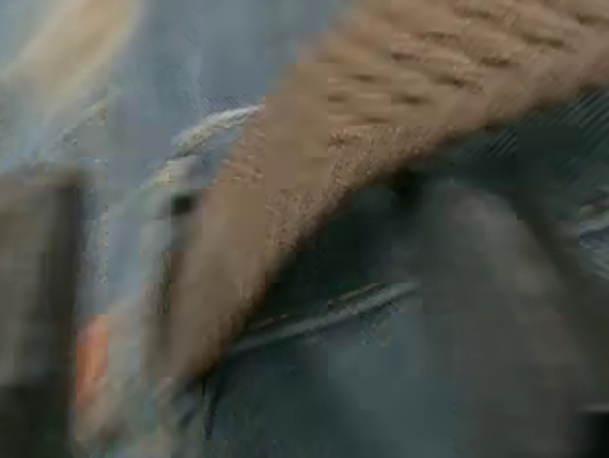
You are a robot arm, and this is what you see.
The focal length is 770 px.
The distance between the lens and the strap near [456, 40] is 3.2 inches.
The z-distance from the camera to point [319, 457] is 4.4 inches.
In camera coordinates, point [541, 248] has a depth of 3.0 inches.
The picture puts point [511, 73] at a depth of 3.2 inches.
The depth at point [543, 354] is 2.8 inches.
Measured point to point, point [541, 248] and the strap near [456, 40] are 0.9 inches apart.
